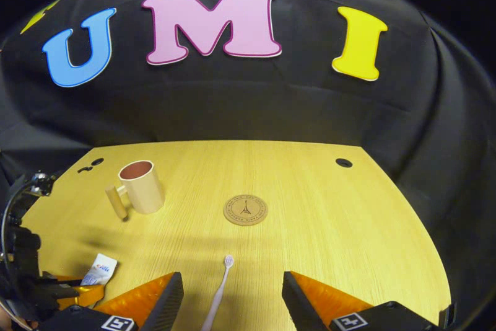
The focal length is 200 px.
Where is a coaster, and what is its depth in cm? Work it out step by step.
Position in the image: (246, 207)
Edge pixels: (224, 210), (267, 210)
Apparent size = 267 - 224 = 43 px
Physical size ≈ 9.0 cm
Distance from the camera = focal length * physical size / apparent size = 200 * 9.0 / 43 = 41.9 cm
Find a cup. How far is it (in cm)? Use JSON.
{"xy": [141, 186], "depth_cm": 37.3}
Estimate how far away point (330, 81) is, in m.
0.439
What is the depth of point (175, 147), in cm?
67.4
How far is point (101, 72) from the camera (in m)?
0.415
